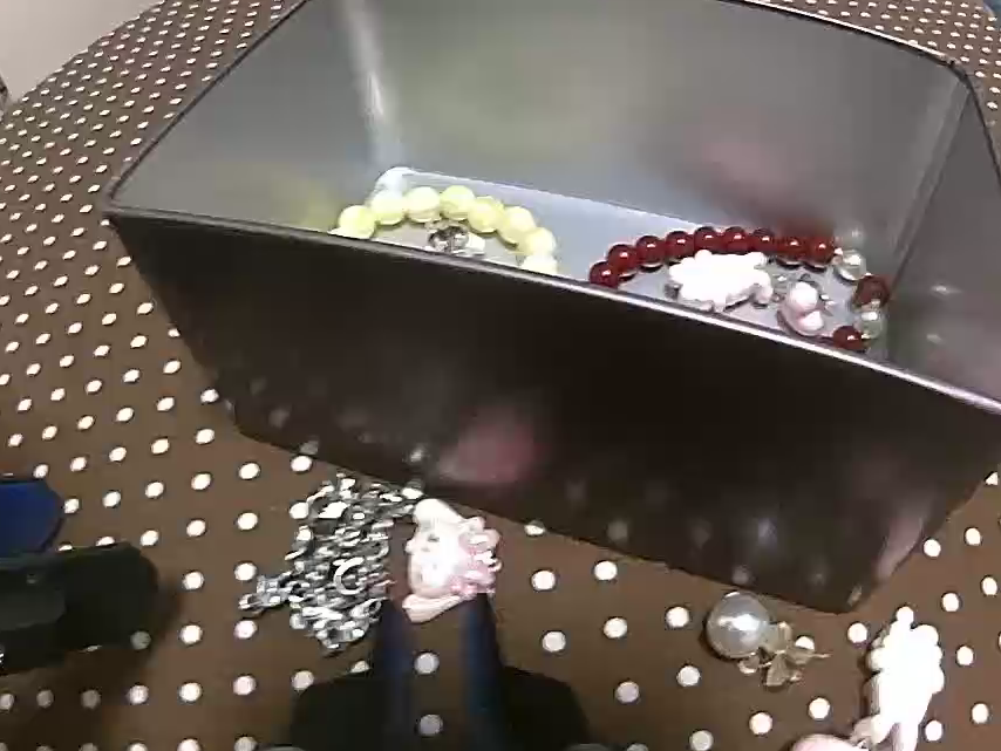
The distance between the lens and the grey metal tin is 9.6 cm.
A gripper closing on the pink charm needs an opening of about 1.8 cm.
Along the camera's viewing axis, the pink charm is 13.5 cm out.
